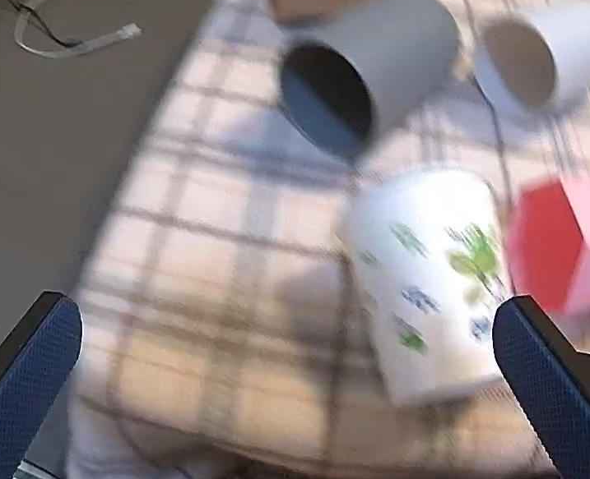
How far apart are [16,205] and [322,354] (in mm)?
430

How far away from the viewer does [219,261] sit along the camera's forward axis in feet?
0.79

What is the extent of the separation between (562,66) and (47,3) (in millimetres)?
793

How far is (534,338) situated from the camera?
0.09m

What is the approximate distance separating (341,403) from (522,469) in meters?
0.09

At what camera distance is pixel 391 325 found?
0.18m

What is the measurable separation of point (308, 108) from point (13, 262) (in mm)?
356

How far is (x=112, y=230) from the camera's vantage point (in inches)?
9.73

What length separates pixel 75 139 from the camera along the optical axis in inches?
21.74

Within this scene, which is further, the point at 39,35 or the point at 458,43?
the point at 39,35

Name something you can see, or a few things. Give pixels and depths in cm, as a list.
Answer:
- grey cup (370, 74): 23.3 cm
- plaid-covered table (222, 218): 25.5 cm
- white cup (547, 62): 26.4 cm

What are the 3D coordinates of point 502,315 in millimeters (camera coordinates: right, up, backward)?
(48, -19, -110)

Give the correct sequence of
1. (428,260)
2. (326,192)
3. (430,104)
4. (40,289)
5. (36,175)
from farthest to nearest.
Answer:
(36,175) → (40,289) → (430,104) → (326,192) → (428,260)

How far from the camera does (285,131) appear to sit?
0.29 m

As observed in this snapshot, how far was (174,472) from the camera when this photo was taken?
25.2cm

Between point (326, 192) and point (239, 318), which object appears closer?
point (239, 318)

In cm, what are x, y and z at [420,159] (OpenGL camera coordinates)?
(7.2, 4.5, -28.4)

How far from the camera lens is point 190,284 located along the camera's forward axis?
0.23 meters
